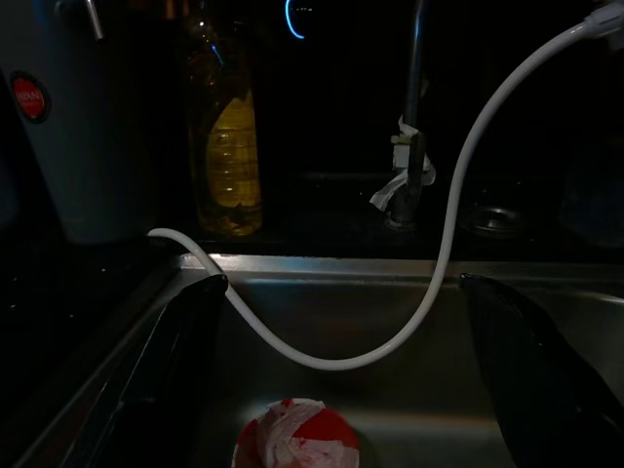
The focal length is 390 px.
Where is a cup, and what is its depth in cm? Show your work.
Pixel: (294, 435)
Edges: (241, 432), (355, 432)
Span in the image = 355 − 241 = 114 px
True span ≈ 11.6 cm
Distance from the camera = focal length × true span / span in the image = 390 × 11.6 / 114 = 39.7 cm
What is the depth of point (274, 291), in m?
0.423
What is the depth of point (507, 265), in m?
0.407
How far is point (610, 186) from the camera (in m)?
0.390
